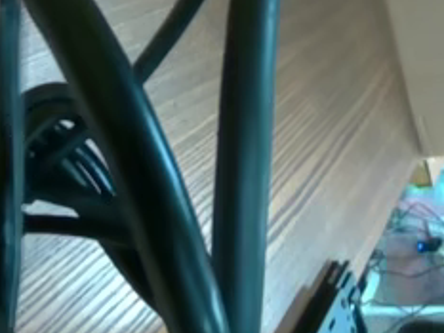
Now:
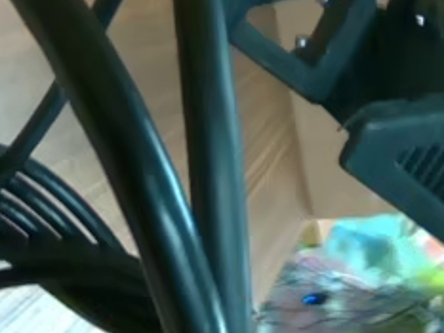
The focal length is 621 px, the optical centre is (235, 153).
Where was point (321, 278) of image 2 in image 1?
[430, 224]
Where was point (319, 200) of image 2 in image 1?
[428, 138]
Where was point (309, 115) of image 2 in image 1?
[416, 47]
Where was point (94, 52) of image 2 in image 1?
on the gripper
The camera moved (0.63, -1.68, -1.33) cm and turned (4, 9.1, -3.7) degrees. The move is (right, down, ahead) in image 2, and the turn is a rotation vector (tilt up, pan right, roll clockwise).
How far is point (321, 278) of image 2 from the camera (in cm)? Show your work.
Same point in image 1: (430, 224)
Lens distortion: small
Corrected for the turn = (430, 224) rotated by (-4, -9.1, 3.7) degrees = (321, 274)
Shift in y = 274 - 278 = -4 px, too small to triangulate
Depth by eye ~ 272.8 cm
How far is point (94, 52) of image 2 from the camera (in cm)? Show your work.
Same point in image 1: it moves with the camera, so can't triangulate
Depth by eye ~ 6.4 cm
